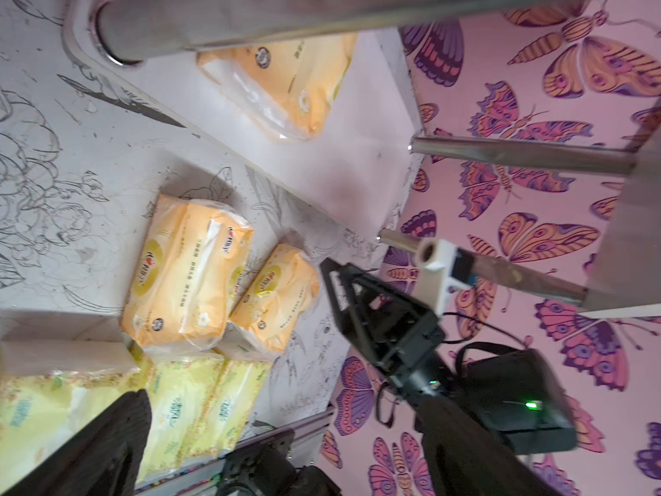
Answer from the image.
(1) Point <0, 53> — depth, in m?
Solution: Its depth is about 0.142 meters.
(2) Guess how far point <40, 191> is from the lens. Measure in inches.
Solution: Looks like 6.7 inches.
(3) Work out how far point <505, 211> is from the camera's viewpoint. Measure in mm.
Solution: It's about 755 millimeters away.
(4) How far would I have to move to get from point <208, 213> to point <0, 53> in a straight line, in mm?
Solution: Close to 157 millimeters.
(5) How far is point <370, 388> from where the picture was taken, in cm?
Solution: Depth: 75.8 centimeters.
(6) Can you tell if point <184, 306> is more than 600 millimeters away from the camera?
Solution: no
